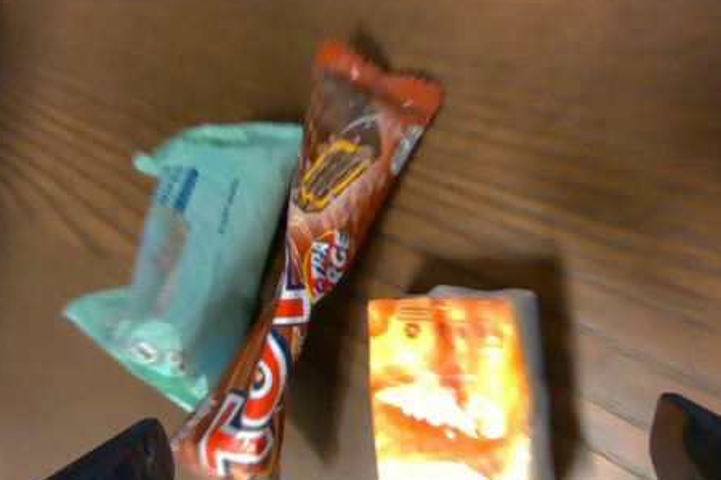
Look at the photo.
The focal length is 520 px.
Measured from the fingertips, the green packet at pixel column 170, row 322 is 13.1 cm away.
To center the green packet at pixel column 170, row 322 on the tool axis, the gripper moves 8.5 cm left and 3.0 cm down.
